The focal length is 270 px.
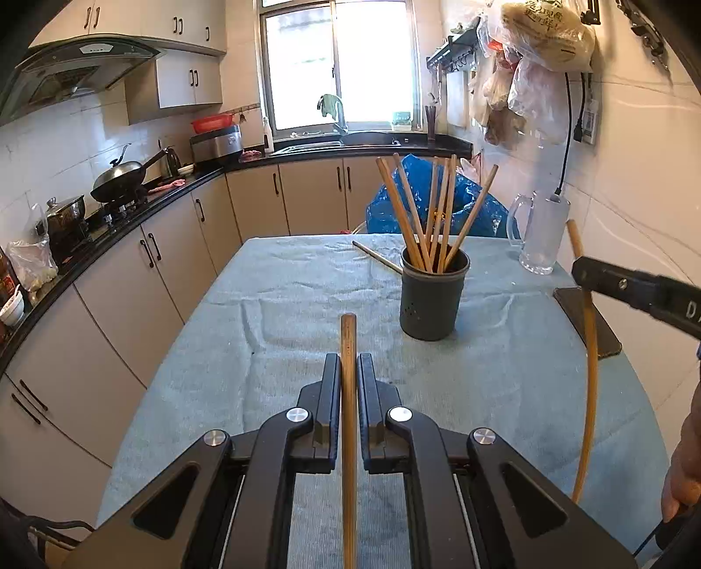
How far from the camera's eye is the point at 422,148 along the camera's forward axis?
126.8cm

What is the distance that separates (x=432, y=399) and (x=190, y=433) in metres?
0.268

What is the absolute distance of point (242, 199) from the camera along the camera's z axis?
1.510m

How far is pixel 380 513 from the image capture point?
17.0 cm

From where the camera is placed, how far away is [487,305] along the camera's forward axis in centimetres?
37.2

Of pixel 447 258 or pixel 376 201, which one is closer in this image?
pixel 447 258

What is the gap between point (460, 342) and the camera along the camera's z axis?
0.322m

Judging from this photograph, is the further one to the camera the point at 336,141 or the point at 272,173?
the point at 336,141

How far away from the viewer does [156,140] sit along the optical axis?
1265 millimetres

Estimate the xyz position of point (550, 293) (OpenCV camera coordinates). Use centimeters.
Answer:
(35.9, 0.2, 38.5)

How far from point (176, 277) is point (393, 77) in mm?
1910

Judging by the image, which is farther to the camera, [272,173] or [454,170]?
[272,173]

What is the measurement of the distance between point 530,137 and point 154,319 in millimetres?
1583

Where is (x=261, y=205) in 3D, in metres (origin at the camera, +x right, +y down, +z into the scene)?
(-0.536, -0.528, 1.526)

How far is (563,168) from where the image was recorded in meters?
0.489

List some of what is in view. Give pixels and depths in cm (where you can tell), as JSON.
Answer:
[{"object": "wooden chopstick", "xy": [348, 420]}, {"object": "grey holder", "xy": [432, 298], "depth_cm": 29.0}]

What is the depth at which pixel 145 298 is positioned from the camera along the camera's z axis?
86.6cm

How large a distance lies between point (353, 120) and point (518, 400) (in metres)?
2.036
